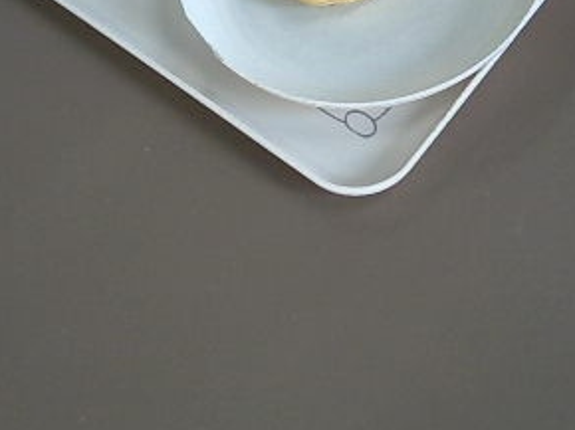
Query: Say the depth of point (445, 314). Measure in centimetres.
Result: 42.8
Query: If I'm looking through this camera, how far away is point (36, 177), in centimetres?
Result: 48.8
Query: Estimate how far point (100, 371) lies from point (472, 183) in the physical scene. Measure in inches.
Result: 7.9
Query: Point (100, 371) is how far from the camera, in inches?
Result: 17.6
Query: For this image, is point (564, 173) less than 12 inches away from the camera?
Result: No
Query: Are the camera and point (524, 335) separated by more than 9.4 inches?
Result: Yes
